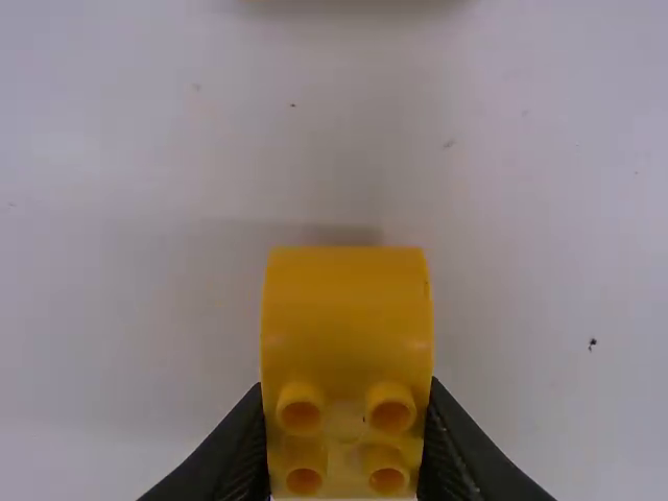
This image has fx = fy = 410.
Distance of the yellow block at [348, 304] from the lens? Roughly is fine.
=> approx. 7 centimeters
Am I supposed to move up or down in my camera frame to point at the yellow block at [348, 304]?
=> up
